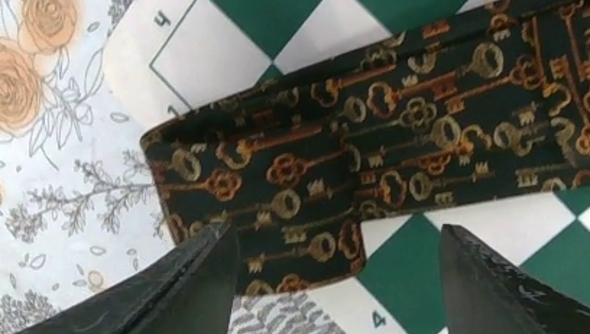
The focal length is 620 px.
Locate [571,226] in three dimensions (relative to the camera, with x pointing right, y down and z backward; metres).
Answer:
(0.091, 0.019, -0.197)

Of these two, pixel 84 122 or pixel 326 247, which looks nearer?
pixel 326 247

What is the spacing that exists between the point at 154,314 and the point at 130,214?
184 millimetres

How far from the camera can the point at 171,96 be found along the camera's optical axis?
24.5cm

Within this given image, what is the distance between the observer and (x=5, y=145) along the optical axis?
287 millimetres

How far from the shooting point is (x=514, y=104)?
0.184 metres

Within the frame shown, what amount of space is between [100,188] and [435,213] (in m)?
0.144

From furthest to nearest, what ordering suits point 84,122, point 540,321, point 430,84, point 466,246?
1. point 84,122
2. point 430,84
3. point 466,246
4. point 540,321

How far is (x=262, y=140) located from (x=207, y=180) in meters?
0.022

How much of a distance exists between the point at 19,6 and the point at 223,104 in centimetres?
10.5

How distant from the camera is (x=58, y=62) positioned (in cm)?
26.5

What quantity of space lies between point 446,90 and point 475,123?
0.014 metres

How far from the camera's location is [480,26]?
0.615 feet

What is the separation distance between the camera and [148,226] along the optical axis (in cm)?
26.6

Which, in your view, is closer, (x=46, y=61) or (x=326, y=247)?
(x=326, y=247)

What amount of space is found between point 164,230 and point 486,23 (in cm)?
15.4

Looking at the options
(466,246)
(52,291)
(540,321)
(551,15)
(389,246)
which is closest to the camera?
(540,321)

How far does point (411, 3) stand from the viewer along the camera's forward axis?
0.201m

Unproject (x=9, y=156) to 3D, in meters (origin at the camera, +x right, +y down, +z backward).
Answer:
(-0.127, -0.005, -0.288)

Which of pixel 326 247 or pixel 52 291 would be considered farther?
pixel 52 291

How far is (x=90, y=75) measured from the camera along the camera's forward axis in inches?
10.24

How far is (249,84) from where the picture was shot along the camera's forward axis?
0.758 ft

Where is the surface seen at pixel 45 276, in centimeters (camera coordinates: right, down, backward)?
(-11.5, 5.1, -29.7)
